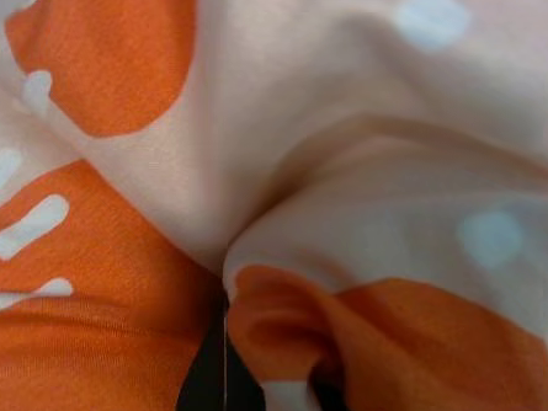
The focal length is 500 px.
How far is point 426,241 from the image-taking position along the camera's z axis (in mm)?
63

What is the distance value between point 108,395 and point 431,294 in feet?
0.194

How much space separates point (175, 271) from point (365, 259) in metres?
0.044

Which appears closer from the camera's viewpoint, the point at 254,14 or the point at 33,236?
the point at 254,14

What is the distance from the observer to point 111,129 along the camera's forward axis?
0.077 meters

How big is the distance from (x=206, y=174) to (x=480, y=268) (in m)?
0.041

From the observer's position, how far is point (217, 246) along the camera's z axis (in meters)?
0.089

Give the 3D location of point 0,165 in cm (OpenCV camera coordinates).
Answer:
(-5.5, -0.8, 9.7)

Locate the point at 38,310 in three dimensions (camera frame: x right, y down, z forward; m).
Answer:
(-0.044, 0.019, 0.089)

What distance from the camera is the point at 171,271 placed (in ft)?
0.310

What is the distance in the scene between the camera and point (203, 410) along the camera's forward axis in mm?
70

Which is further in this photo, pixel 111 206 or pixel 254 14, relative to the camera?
pixel 111 206

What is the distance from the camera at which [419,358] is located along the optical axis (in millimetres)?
61

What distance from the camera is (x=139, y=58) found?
74 mm

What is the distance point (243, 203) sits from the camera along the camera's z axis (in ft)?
0.269

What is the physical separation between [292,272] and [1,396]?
0.192ft

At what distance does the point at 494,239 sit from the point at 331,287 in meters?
0.020

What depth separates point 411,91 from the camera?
0.067 meters

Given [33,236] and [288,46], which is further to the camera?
[33,236]

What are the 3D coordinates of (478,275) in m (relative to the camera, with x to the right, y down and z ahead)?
(0.024, 0.008, 0.063)

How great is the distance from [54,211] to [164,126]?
0.032m
